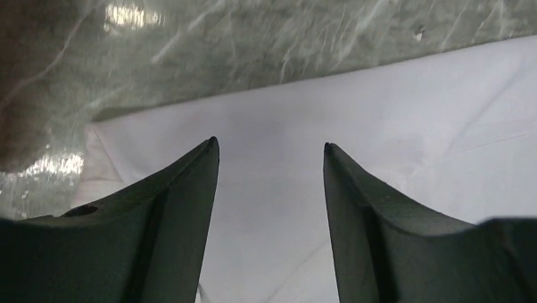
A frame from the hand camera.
By how much should the gripper move forward to bring its tips level with the white cloth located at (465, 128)?
Answer:
10.0cm
Determine if the white cloth is positioned left of the end effector. Reply YES or NO.
Answer:
NO
